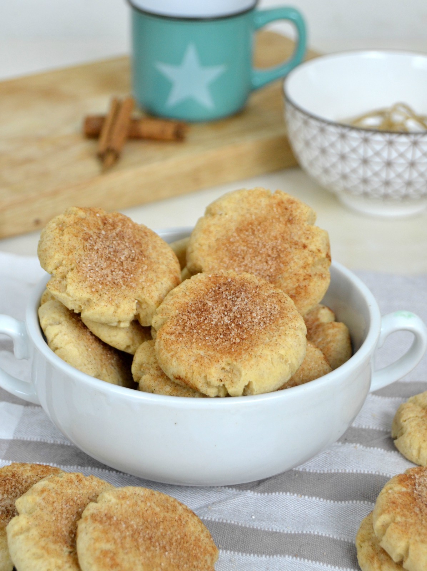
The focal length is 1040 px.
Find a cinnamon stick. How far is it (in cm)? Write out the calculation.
Pixel: (139, 128)
Endpoints: (84, 125), (186, 131)
Size in the image = √((186 - 84)² + (131 - 125)²) = 102 px
Physical size ≈ 6.7 cm
Distance = focal length · physical size / size in the image = 1040 · 6.7 / 102 = 68.3 cm
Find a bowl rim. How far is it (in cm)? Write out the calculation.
Pixel: (207, 401)
Endpoints: (42, 355), (373, 347)
Size in the image = √((373 - 42)² + (355 - 347)²) = 331 px
Physical size ≈ 12.6 cm
Distance = focal length · physical size / size in the image = 1040 · 12.6 / 331 = 39.6 cm
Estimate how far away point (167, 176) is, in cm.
66.7
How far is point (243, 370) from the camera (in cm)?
38.0
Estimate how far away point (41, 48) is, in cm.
94.9
